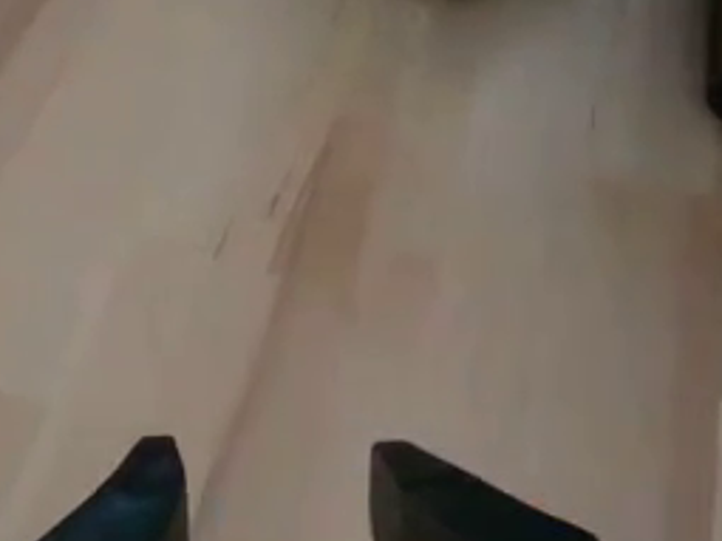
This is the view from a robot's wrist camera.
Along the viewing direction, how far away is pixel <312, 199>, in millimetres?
About 303 millimetres.
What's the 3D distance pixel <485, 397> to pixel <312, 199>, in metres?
About 0.084 metres.
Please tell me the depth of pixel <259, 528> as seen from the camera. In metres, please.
About 0.238 metres.
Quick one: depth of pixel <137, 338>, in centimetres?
About 25.9 centimetres.
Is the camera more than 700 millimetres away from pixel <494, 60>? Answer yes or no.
No.
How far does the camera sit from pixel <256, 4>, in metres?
About 0.347 metres.
